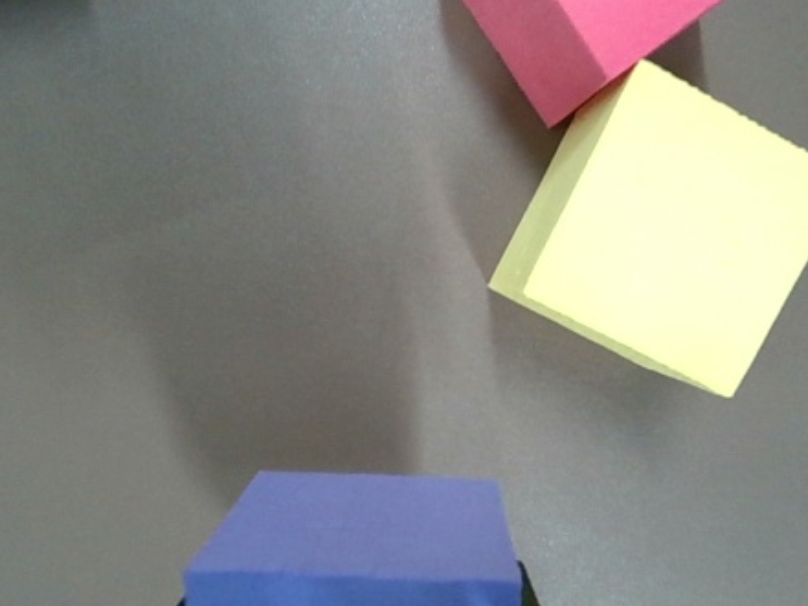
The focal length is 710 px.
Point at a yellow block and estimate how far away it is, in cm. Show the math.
Pixel: (674, 223)
Edges: (606, 343), (734, 112)
Size in pixels = sqrt((734 - 606)**2 + (343 - 112)**2) = 264 px
Actual size ~ 6.3 cm
Depth = focal length * actual size / size in pixels = 710 * 6.3 / 264 = 16.9 cm
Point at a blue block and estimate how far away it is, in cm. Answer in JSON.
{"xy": [357, 599], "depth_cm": 12.1}
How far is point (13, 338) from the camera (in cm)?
22.7
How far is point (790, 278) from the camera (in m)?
0.175
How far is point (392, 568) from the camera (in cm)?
12.4
